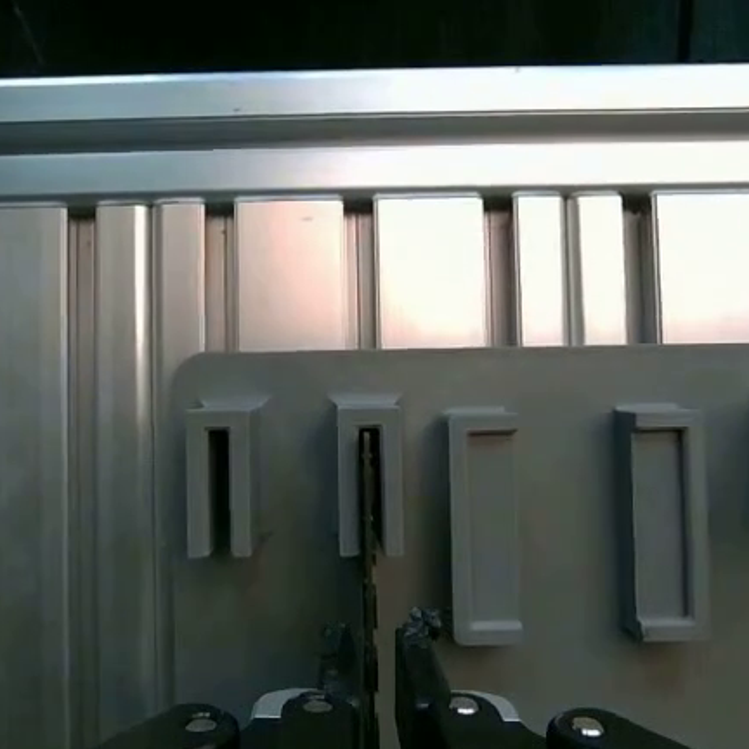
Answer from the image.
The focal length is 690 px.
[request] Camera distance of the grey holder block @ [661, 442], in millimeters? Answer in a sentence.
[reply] The camera is separated from the grey holder block @ [661, 442] by 177mm.
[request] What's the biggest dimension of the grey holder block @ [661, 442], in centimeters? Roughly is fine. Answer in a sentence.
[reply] The actual length of the grey holder block @ [661, 442] is close to 6cm.
